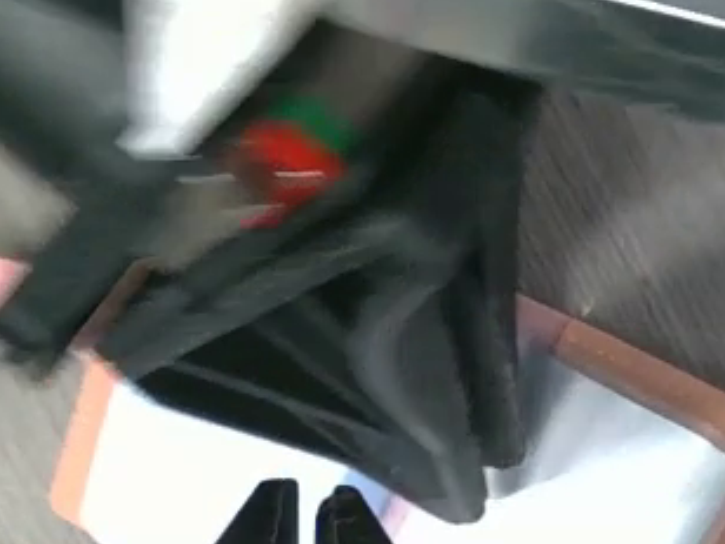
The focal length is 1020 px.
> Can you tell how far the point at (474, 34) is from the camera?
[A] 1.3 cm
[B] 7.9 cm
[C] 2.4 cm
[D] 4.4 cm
[B]
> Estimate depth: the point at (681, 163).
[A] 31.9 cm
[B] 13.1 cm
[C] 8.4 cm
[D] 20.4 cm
[D]
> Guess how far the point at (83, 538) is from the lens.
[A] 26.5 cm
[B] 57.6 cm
[A]
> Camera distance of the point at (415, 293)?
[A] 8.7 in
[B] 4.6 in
[B]
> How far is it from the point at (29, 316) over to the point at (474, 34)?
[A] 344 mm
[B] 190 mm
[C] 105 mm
[C]
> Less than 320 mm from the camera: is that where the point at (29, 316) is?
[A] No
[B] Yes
[B]
